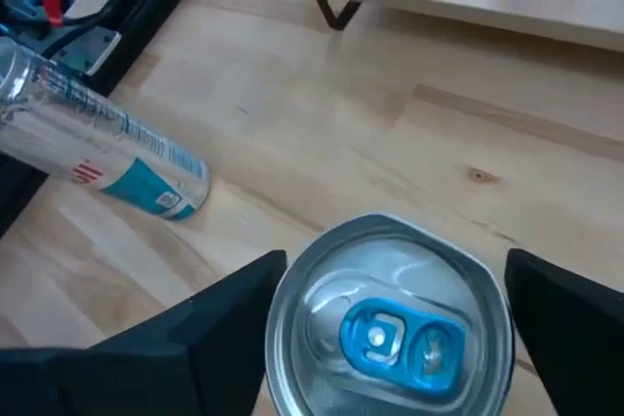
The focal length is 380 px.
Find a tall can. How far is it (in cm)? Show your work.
Position in the image: (71, 133)
Endpoints: (68, 178), (111, 103)
Apparent size = sqrt((111 - 68)^2 + (178 - 103)^2) = 86 px
True size ≈ 4.8 cm
Distance = focal length * true size / apparent size = 380 * 4.8 / 86 = 21.2 cm
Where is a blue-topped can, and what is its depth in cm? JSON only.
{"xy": [388, 346], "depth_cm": 7.8}
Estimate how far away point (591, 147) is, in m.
0.207
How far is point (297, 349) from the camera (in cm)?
8.4
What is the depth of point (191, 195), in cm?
26.8
